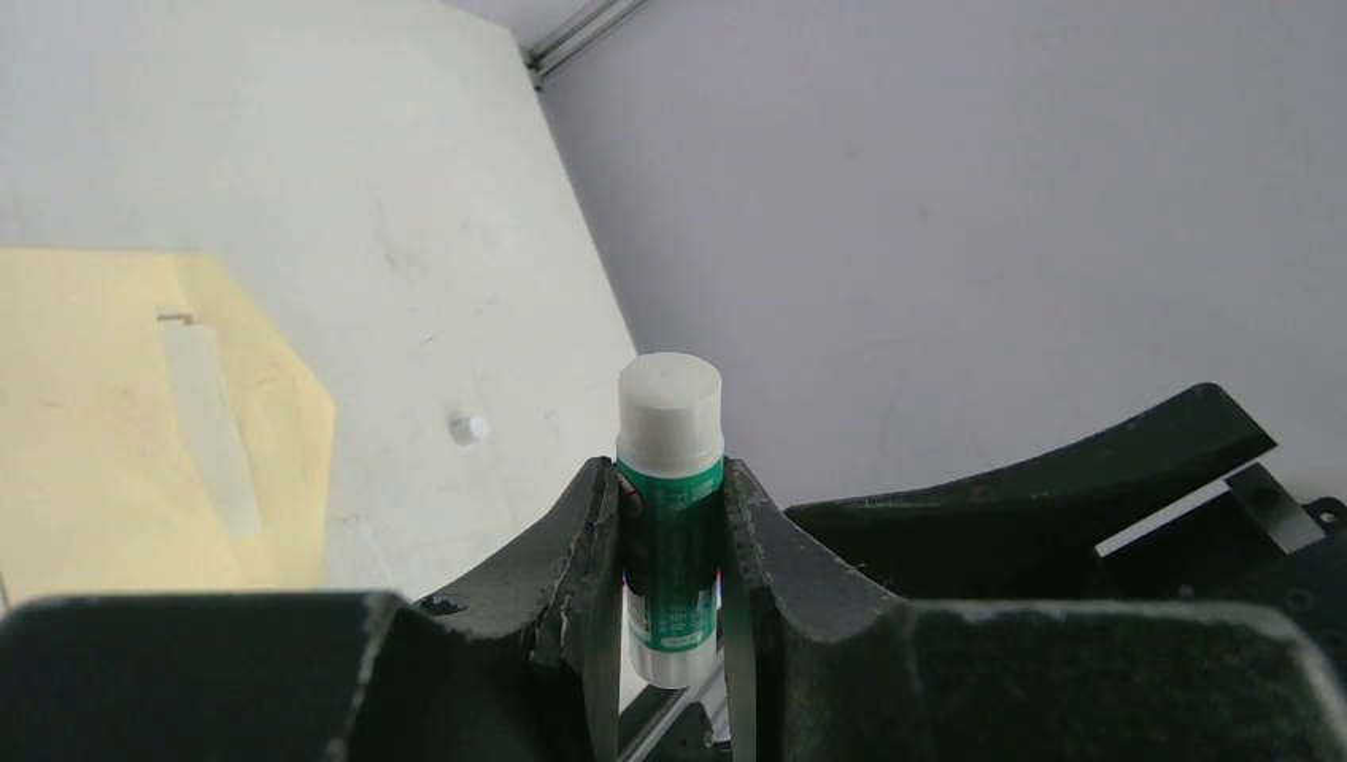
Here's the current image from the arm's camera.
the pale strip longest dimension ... 13 centimetres
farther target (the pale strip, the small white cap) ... The small white cap
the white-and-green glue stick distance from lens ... 13 centimetres
